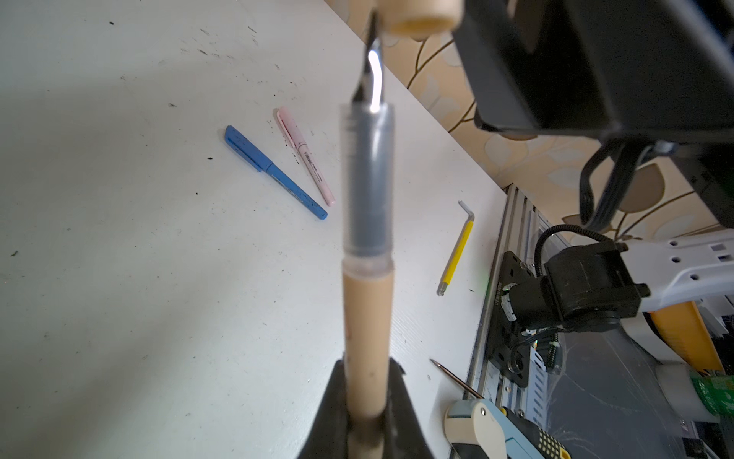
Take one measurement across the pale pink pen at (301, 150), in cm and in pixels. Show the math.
Real size ≈ 13.5 cm
Opposite edges: (278, 109), (332, 204)
Size in pixels = √((332 - 278)² + (204 - 109)²) = 109 px
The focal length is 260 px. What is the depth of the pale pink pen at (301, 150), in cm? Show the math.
Distance = focal length · real size / size in pixels = 260 · 13.5 / 109 = 32.2 cm
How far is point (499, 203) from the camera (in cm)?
52.3
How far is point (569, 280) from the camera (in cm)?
30.6
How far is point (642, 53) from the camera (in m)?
0.04
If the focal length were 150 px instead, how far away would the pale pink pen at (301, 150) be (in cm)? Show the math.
Distance = focal length · real size / size in pixels = 150 · 13.5 / 109 = 18.6 cm
